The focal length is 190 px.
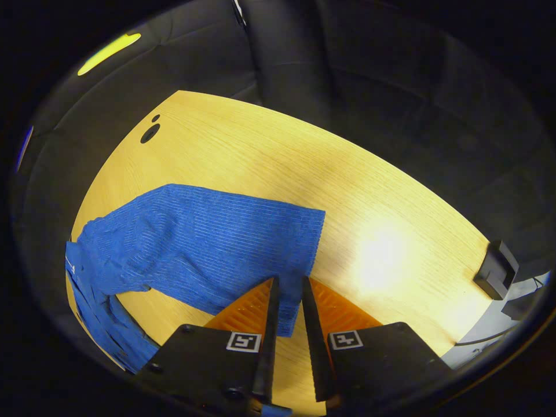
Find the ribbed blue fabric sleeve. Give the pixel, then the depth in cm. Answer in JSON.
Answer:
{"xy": [212, 252], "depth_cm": 16.0}

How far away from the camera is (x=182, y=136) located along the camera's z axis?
24.2 cm

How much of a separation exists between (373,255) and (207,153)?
0.22 m

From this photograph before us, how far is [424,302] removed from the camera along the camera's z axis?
0.10 meters

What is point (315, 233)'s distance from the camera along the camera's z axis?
0.485 ft

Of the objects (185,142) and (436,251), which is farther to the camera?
(185,142)

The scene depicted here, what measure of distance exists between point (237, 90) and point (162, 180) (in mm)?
529

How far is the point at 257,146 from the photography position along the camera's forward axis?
0.637 feet

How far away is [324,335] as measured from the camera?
0.212 feet

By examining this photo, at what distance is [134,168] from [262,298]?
12.75 inches

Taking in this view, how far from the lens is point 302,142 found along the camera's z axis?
183 millimetres

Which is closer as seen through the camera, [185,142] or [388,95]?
[185,142]

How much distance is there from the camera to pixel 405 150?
1.552 ft

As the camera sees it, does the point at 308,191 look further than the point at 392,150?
No

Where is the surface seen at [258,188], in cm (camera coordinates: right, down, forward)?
(-1.8, -2.1, 17.3)

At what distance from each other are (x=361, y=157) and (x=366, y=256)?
0.344ft

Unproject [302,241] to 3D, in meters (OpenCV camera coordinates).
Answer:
(0.020, 0.031, 0.148)

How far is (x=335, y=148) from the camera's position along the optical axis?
172mm

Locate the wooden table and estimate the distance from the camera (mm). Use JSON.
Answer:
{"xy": [374, 191], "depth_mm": 148}
